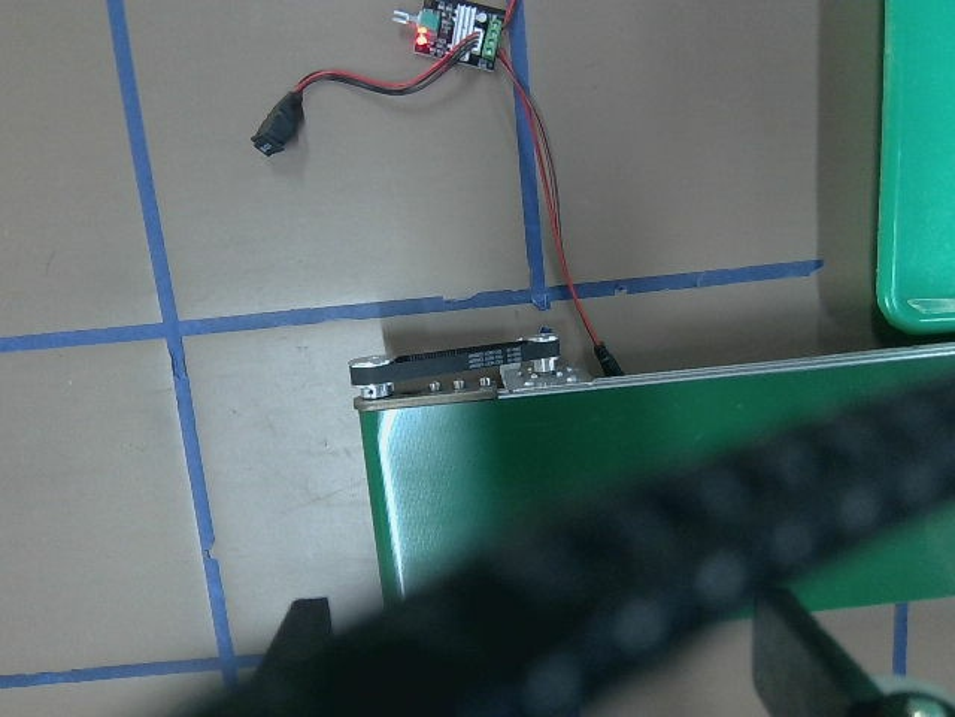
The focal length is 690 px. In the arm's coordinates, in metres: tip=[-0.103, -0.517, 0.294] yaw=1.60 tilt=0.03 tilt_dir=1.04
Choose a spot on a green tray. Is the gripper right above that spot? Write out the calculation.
Green tray: at (916, 212)
Spot straight below the gripper: (495, 410)
Gap right in the picture ≈ 0.273 m
Gap up in the picture ≈ 0.108 m
Picture right, in the arm's axes = (cos(yaw), sin(yaw)) = (cos(1.60), sin(1.60)) = (-0.029, 1.000)
Picture up, in the arm's axes = (-sin(yaw), cos(yaw)) = (-1.000, -0.029)
Move = gap right × picture right + gap up × picture up = 0.273 × (-0.029, 1.000) + 0.108 × (-1.000, -0.029) = (-0.116, 0.270) m
Goal = tip + move = (-0.103, -0.517) + (-0.116, 0.270) = (-0.219, -0.247) m
Length of the move = √((-0.116)² + 0.270²) = 0.294 m
Lined up (within 0.02 m)? 0.294 ≥ 0.02, so no
